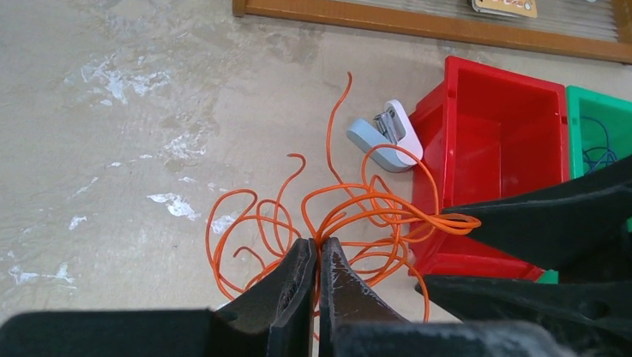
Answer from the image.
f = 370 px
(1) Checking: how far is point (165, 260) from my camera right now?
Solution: 29.6 cm.
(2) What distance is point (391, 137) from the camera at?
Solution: 33.8 cm.
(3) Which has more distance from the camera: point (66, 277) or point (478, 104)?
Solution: Point (478, 104).
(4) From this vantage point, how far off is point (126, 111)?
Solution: 31.4 cm.
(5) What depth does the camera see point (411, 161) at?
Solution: 32.7 cm.
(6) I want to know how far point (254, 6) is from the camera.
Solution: 33.0 cm.
